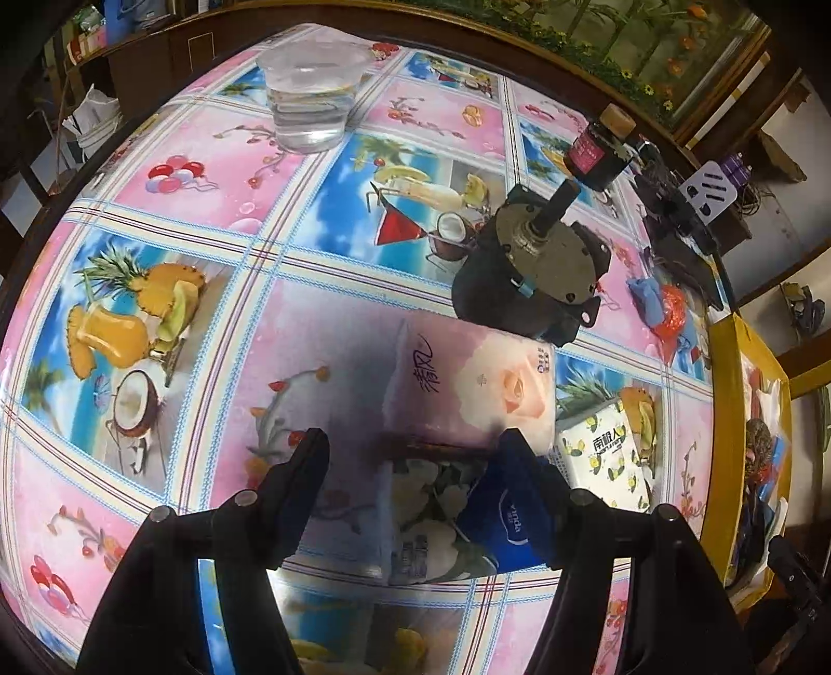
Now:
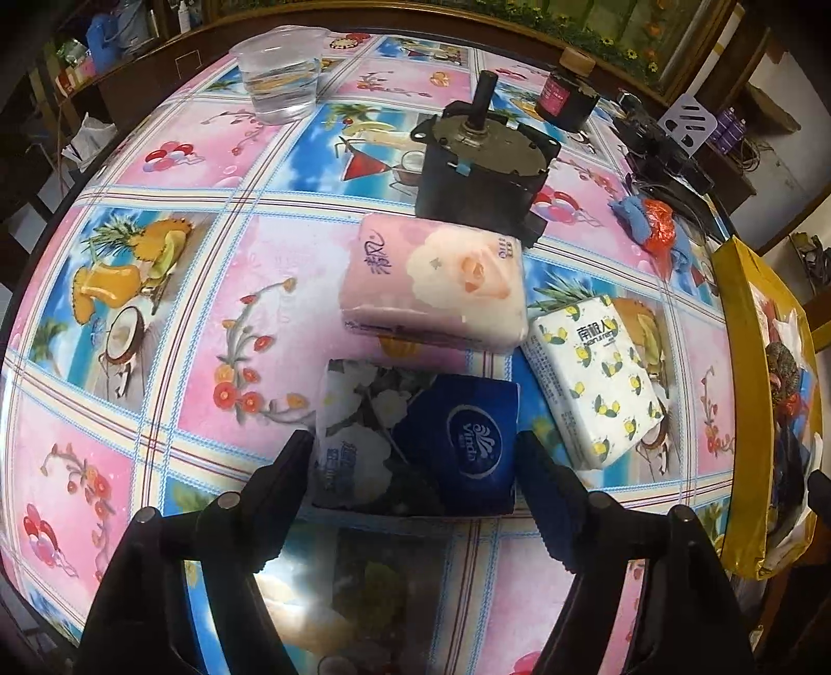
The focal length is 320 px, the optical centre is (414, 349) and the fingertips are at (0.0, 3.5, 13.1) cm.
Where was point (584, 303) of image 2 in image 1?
[601, 412]
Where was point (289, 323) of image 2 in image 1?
[324, 418]
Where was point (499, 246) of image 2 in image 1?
[538, 358]
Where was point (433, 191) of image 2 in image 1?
[482, 293]
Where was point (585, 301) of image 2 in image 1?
[602, 409]
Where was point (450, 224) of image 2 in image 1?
[495, 330]
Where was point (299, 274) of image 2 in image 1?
[333, 363]
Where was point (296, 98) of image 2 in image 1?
[325, 124]
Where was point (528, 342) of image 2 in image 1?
[551, 452]
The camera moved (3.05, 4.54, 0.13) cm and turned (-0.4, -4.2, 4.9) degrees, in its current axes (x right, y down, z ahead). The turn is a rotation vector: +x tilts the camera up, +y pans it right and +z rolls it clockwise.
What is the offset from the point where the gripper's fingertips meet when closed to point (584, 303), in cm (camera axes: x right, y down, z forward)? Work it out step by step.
In image 1: (601, 412)
Lens distortion: too large to triangulate
Depth ≈ 13.6 cm
Right of the camera ≈ 8.1 cm
Down from the camera ≈ -2.2 cm
From the fingertips = (right, down, depth) − fingertips = (8.1, -2.2, 13.6) − (0.0, 3.5, 13.1) = (8.1, -5.7, 0.5) cm
Would the fingertips close on that exact spot? no
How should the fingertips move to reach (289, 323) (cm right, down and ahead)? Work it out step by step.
In image 1: (324, 418)
Lens distortion: small
With the camera's turn undone = (324, 418) rotated by (0.4, 4.2, -4.9) degrees = (355, 421)
Disparity in y = 421 − 323 = 98 px
Pixels from centre = 421 − 349 = 72 px
Depth = (focal length × move down − pixels from centre × move ahead) / disparity = (320 × 4.54 − 72 × 0.13) / 98 = (1452.8 − 9.36) / 98 = 1443.44 / 98 = 14.7 cm
Right of the camera ≈ -6.1 cm
Down from the camera ≈ -1.3 cm
From the fingertips = (right, down, depth) − fingertips = (-6.1, -1.3, 14.7) − (0.0, 3.5, 13.1) = (-6.1, -4.8, 1.6) cm
Would the fingertips close on that exact spot? no
